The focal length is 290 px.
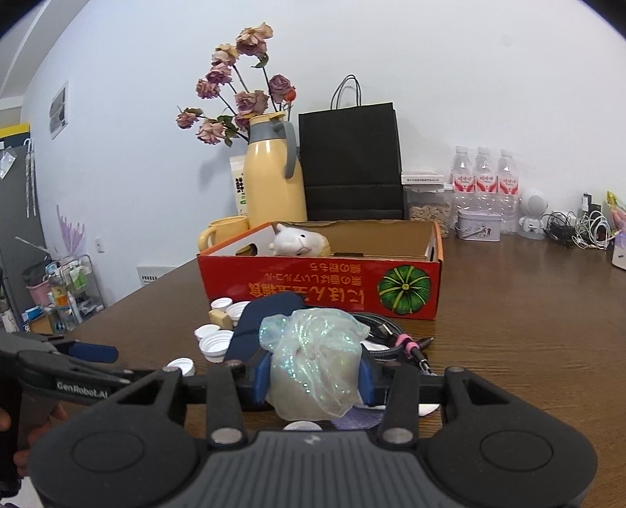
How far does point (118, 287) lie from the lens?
4.620 feet

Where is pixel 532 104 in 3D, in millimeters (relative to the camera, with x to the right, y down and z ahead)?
(590, -480, 502)

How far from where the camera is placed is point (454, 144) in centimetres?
64.2

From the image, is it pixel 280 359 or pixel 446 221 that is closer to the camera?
pixel 280 359

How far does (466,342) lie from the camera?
261 mm

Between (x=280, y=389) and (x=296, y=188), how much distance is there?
22.35 inches

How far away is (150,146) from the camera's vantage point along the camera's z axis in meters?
0.978

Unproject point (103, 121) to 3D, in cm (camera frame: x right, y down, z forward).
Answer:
(-107.7, -82.0, 102.1)

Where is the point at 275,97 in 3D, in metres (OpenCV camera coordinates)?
(-0.092, -0.439, 0.590)

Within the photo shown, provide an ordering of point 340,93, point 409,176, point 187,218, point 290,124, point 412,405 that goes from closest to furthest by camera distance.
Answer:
point 412,405, point 290,124, point 409,176, point 340,93, point 187,218

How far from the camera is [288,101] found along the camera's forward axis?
0.539 m

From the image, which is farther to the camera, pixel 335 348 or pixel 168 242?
pixel 168 242

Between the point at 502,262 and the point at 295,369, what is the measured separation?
0.498m

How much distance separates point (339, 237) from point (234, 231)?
25.0 centimetres

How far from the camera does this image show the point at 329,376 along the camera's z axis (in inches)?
4.50

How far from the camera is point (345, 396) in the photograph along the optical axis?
0.374 feet

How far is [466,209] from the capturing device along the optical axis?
63.2cm

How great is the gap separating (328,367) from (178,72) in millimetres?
1217

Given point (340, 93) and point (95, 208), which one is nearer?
point (340, 93)

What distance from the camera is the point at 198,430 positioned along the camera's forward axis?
0.627 ft

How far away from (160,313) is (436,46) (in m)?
0.898

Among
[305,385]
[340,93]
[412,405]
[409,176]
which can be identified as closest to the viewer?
[412,405]

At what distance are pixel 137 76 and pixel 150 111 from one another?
23.4 cm
